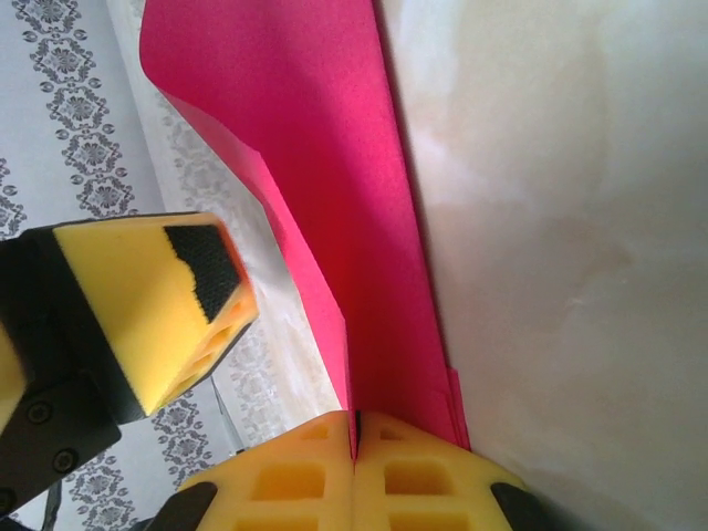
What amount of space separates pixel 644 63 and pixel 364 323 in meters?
0.062

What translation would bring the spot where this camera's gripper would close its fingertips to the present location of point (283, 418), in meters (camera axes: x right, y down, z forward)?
(-0.037, 0.042, 0.134)

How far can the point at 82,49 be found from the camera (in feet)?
1.868

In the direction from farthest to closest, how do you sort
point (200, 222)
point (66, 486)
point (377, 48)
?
point (66, 486) > point (200, 222) > point (377, 48)

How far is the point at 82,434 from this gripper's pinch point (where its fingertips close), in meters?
0.085

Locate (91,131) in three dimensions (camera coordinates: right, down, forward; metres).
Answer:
(-0.359, -0.190, 0.589)

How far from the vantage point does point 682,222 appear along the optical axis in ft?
0.117

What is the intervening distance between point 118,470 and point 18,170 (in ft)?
1.514

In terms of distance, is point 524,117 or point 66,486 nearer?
point 524,117

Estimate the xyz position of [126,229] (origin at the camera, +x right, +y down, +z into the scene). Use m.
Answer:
(-0.053, -0.010, 0.102)

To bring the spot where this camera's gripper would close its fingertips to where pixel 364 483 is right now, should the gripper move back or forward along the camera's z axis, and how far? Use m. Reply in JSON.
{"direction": "back", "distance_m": 0.030}

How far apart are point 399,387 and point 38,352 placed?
0.338 feet

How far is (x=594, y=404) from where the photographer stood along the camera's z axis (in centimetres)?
4.9

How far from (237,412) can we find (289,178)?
0.417m

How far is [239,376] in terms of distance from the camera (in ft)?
1.150

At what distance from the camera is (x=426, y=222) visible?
6.8cm

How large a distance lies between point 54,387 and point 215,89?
0.092 metres

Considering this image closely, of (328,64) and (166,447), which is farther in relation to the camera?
(166,447)

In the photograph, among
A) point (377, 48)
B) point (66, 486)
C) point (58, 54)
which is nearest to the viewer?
point (377, 48)

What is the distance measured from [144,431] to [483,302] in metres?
0.756

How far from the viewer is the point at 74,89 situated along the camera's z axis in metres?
0.573

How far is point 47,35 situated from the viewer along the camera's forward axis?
552 millimetres

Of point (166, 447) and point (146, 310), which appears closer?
point (146, 310)

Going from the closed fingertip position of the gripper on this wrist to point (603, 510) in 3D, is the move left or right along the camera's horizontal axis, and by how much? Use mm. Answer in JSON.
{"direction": "right", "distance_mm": 29}

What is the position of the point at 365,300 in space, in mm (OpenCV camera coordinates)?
(2, 6, 84)

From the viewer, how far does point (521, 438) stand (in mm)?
62

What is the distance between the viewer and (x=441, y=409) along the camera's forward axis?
76mm
